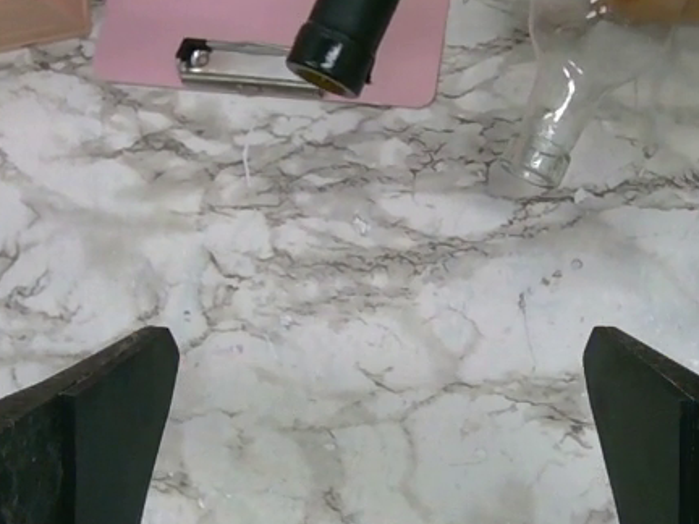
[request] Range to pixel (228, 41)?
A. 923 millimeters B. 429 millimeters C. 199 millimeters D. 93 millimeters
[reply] B. 429 millimeters
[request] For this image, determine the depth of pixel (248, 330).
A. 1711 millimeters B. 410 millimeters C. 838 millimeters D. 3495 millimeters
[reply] B. 410 millimeters
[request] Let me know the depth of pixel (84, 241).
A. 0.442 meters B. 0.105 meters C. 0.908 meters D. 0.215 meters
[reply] A. 0.442 meters
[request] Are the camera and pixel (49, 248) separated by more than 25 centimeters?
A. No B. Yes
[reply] B. Yes
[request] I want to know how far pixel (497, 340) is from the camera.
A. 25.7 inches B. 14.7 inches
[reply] B. 14.7 inches
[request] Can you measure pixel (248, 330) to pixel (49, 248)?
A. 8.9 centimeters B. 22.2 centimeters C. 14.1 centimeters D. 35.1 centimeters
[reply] C. 14.1 centimeters
